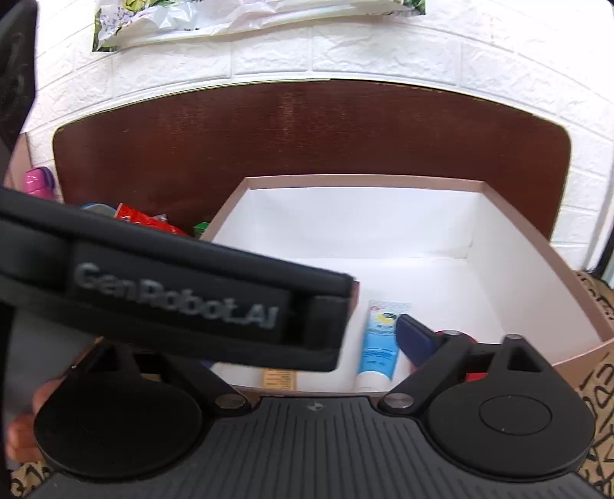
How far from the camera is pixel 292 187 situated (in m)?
0.328

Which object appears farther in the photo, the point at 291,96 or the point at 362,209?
the point at 362,209

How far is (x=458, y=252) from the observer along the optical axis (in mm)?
362

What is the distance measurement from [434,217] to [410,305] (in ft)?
0.395

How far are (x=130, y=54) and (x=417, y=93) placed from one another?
1.311ft

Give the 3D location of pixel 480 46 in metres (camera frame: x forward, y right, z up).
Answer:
(0.261, 0.220, 0.272)

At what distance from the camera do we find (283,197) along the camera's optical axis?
33.5 cm

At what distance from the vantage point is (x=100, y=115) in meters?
0.304

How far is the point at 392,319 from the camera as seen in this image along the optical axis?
0.912ft

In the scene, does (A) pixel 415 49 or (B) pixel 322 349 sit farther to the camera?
(A) pixel 415 49

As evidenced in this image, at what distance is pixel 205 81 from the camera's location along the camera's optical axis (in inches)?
12.10

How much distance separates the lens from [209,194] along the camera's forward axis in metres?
0.356

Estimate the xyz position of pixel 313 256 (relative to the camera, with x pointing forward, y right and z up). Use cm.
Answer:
(38.1, -0.3, -0.7)

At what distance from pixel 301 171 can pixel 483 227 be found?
9.30 inches

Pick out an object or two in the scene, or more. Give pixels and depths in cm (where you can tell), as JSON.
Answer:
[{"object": "white-lined cardboard box", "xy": [365, 179], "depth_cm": 32.1}, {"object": "blue tube", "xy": [378, 346], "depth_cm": 24.0}, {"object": "small gold carton", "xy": [278, 378]}]

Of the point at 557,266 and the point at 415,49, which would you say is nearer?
the point at 557,266

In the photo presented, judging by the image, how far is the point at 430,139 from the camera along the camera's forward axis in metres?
0.301

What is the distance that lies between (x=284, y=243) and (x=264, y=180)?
0.294ft
